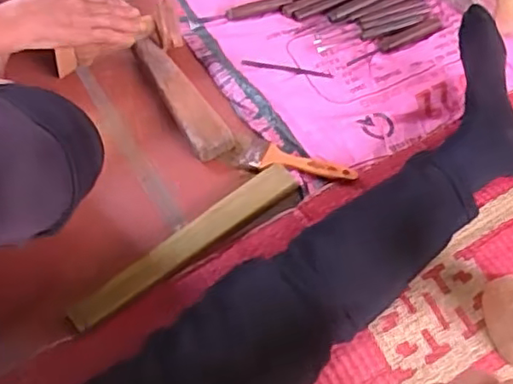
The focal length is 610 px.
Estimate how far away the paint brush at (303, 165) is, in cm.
76.8
